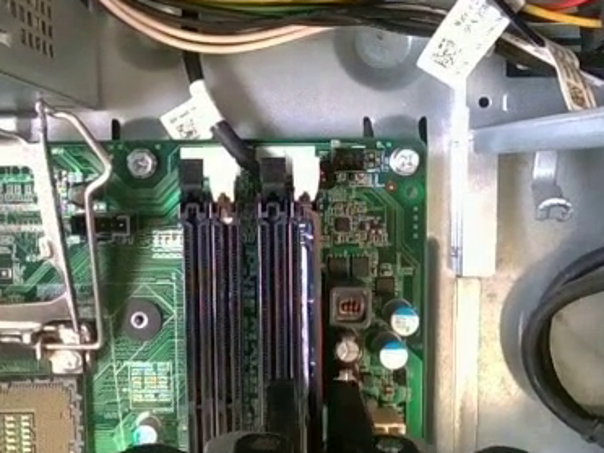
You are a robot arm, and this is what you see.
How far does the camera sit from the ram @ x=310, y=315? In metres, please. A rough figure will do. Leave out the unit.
0.17
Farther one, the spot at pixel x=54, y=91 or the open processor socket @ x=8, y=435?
open processor socket @ x=8, y=435
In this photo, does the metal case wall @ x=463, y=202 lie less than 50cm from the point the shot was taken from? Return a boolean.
true
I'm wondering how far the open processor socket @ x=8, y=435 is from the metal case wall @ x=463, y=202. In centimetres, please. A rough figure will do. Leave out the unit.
15
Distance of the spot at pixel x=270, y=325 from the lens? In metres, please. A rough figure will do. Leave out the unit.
0.17
